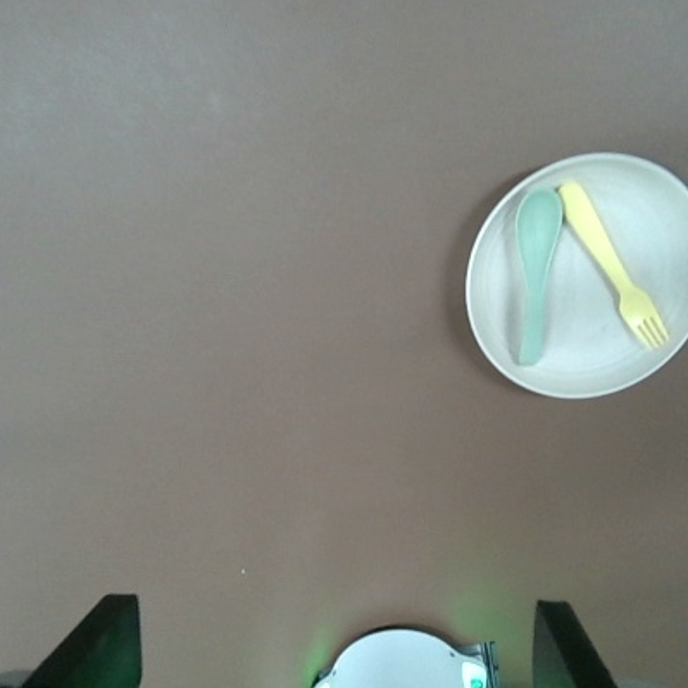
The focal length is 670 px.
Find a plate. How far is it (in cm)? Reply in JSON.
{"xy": [652, 216], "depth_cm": 53.3}
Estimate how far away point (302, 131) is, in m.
0.508
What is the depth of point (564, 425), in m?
0.605
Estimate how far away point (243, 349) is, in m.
0.573
